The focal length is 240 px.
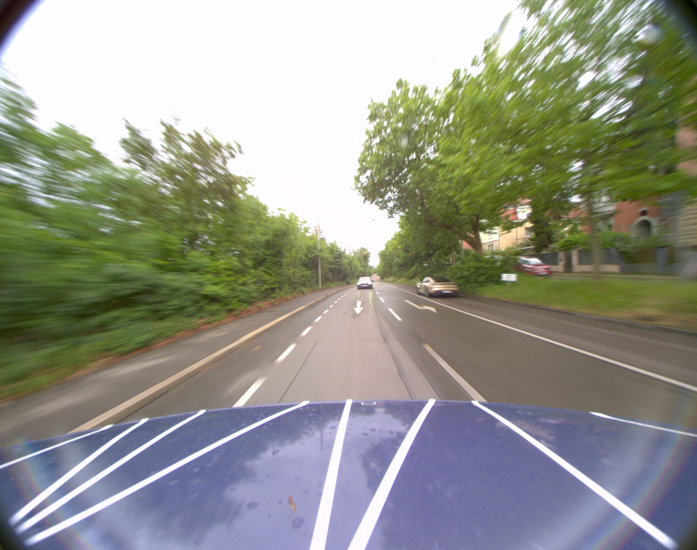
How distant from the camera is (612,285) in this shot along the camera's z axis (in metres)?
8.47

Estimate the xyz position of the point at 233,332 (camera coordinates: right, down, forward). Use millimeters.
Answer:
(-3439, 1599, 7202)

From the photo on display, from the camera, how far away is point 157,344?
553 centimetres

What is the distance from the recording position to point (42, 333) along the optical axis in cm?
369

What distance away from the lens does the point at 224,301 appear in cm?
865

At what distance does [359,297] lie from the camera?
18269 millimetres

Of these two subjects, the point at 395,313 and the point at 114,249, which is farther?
the point at 395,313

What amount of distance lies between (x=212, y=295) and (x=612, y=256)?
86.0 ft

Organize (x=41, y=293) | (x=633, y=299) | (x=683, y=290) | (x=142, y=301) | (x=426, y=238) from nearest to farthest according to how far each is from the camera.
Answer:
(x=41, y=293), (x=142, y=301), (x=683, y=290), (x=633, y=299), (x=426, y=238)

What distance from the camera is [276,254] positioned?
14327 mm

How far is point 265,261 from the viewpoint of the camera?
47.2 ft

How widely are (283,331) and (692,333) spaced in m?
9.89

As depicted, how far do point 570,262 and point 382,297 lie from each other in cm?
1905

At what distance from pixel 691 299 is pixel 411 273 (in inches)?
1538

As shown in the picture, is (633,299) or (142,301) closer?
(142,301)

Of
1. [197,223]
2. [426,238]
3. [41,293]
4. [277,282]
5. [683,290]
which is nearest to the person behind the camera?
[41,293]

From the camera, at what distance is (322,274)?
29239mm

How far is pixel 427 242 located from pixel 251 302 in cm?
2554

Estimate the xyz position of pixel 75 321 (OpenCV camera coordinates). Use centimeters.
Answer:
(-488, 77, 434)

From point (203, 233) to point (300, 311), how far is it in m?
4.96

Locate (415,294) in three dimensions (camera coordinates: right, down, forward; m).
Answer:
(5.31, 1.32, 19.68)

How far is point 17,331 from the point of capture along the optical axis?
356 cm

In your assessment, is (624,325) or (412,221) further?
(412,221)
